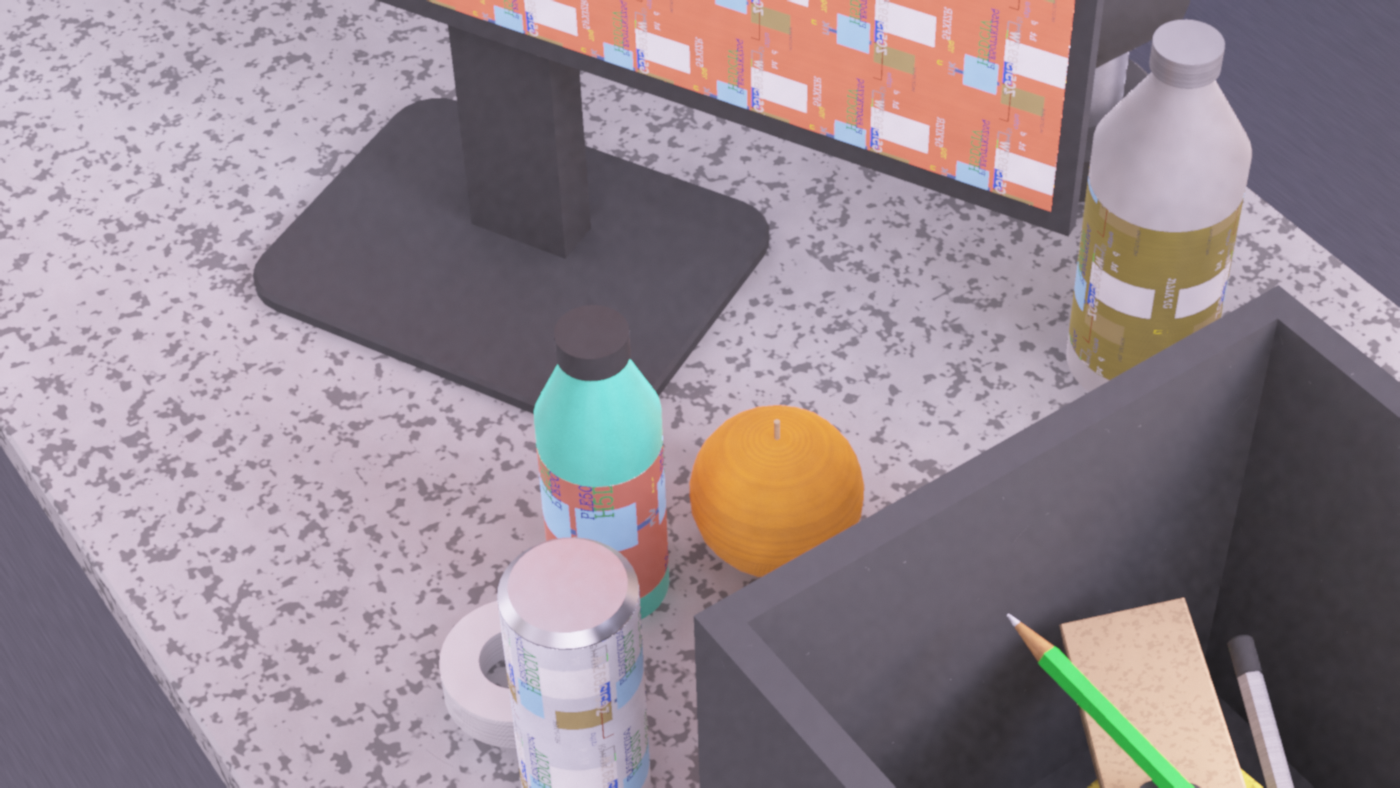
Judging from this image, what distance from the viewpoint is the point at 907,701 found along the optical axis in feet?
2.948

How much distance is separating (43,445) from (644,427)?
0.325m

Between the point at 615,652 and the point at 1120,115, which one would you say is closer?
the point at 615,652

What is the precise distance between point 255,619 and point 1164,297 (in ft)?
1.402

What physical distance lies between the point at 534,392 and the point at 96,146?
0.307 meters

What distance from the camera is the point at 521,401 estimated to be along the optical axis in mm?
1156

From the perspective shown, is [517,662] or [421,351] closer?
[517,662]

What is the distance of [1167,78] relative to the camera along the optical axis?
3.403 feet

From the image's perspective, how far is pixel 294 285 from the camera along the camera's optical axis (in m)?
1.209

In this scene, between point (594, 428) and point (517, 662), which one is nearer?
point (517, 662)

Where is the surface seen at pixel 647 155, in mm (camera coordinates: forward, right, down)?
(1284, -27, -124)

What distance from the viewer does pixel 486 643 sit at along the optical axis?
104.7cm

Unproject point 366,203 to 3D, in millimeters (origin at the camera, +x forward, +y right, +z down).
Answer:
(1249, -169, -97)

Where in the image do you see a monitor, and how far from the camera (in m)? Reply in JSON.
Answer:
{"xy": [636, 230], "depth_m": 1.231}

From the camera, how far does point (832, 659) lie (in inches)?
33.32

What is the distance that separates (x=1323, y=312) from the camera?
3.924 ft

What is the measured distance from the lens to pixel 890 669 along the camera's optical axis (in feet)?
2.873

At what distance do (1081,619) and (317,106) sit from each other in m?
0.566
